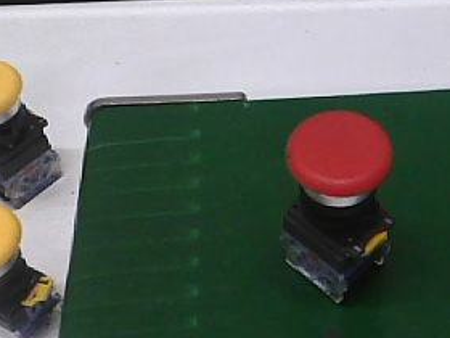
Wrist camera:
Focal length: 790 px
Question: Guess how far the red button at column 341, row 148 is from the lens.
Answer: The z-distance from the camera to the red button at column 341, row 148 is 28.2 centimeters.

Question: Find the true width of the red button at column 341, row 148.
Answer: From the image, the width of the red button at column 341, row 148 is estimated at 3.7 centimeters.

